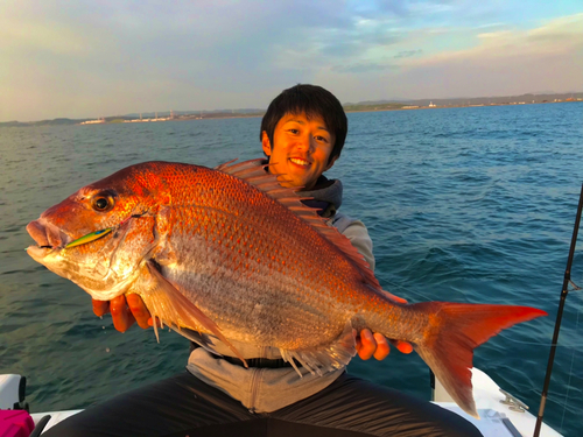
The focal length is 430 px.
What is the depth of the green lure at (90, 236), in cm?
50.5
